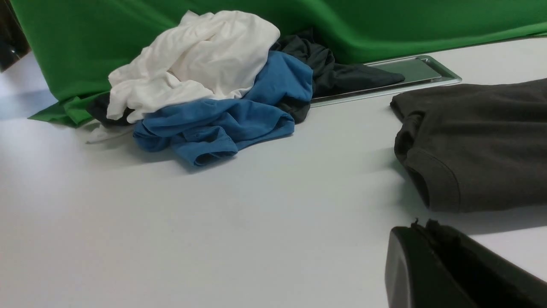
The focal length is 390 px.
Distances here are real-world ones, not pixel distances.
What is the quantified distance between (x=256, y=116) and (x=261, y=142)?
35 millimetres

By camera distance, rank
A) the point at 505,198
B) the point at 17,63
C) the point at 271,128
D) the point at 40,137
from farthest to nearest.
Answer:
1. the point at 17,63
2. the point at 40,137
3. the point at 271,128
4. the point at 505,198

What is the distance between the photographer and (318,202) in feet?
1.22

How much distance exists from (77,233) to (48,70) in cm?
35.5

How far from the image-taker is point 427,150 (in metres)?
0.35

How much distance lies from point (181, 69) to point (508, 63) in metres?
0.48

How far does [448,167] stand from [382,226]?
7.4cm

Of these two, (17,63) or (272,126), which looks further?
(17,63)

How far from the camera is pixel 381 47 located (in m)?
0.64

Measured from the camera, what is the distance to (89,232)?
37.9 centimetres

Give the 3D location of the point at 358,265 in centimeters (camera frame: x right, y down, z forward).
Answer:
(6.5, 8.4, 30.2)

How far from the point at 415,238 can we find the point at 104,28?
0.60m

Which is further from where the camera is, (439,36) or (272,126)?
(439,36)

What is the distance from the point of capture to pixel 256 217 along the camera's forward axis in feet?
1.19

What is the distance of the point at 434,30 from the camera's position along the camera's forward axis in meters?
0.65

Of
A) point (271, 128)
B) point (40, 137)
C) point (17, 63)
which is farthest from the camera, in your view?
point (17, 63)

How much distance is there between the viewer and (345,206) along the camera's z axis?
36.1 cm

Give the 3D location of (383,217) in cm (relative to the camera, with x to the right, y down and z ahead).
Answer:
(9.6, 5.2, 34.3)

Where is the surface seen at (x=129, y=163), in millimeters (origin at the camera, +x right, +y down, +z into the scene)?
(-180, 5, 479)

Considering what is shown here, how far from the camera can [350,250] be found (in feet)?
1.04

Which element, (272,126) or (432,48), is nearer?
(272,126)

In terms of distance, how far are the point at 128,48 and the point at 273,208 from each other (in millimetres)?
391

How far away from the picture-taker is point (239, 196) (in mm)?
393
